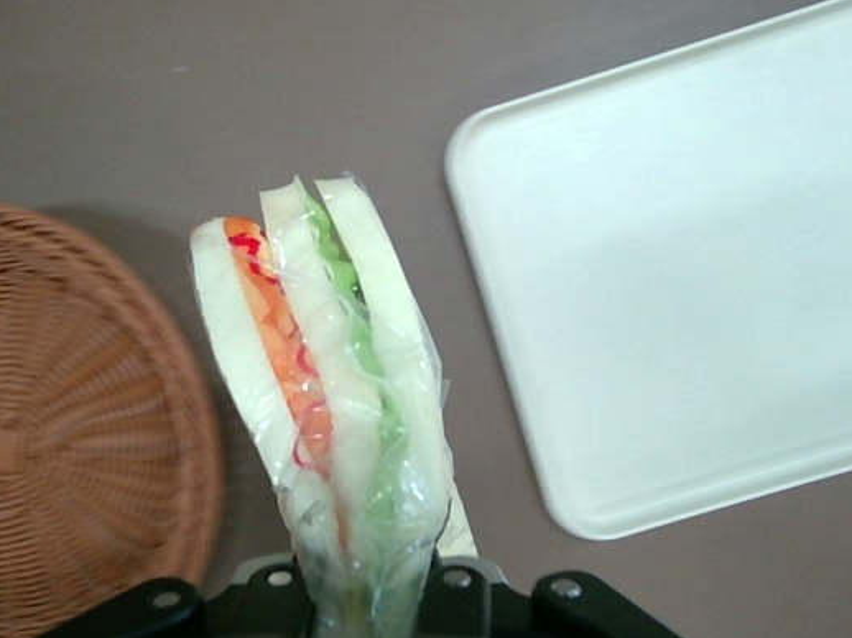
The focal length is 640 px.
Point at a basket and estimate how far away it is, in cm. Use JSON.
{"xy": [33, 433], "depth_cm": 38.3}
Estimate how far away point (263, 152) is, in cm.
38.7
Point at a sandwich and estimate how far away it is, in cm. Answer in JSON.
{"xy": [329, 415], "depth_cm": 14.0}
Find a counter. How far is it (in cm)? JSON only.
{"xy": [221, 53], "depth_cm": 38.5}
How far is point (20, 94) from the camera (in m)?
0.391
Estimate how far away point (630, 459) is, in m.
0.384
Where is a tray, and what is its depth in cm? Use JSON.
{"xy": [713, 267], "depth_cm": 37.7}
